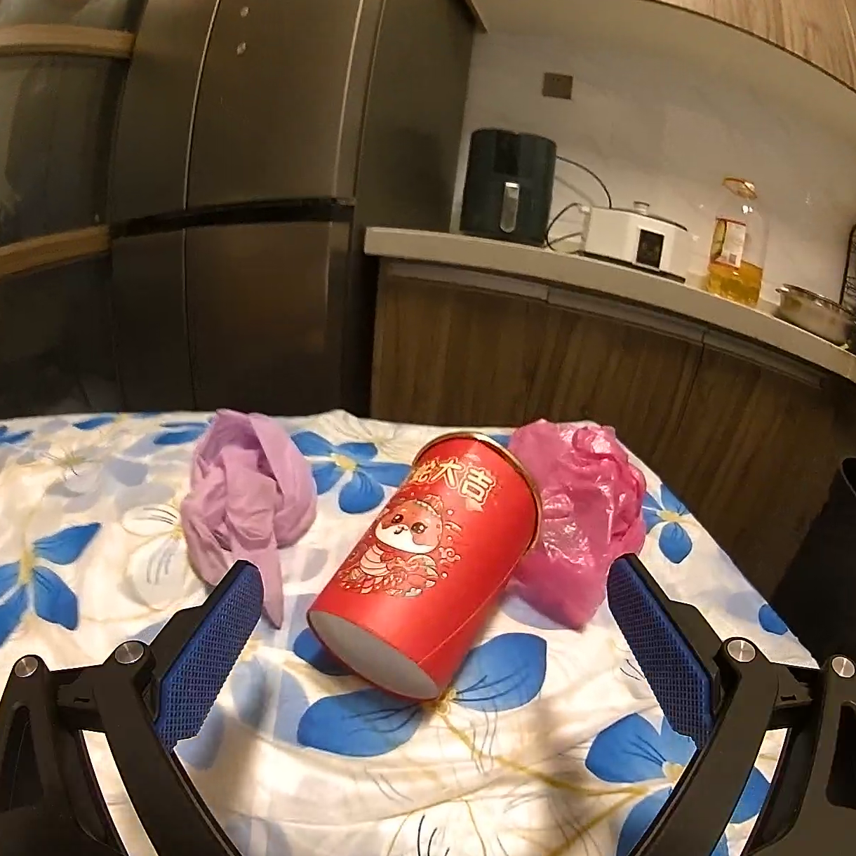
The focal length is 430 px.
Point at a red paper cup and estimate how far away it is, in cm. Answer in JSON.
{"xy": [434, 567], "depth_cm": 12.6}
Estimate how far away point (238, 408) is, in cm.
82.5
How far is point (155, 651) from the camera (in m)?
0.065
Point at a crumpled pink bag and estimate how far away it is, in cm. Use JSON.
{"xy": [582, 518], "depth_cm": 18.8}
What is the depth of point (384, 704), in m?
0.136
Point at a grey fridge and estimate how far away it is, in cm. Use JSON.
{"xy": [259, 210], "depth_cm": 62.6}
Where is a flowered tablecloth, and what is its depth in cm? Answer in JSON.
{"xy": [371, 792], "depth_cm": 10.4}
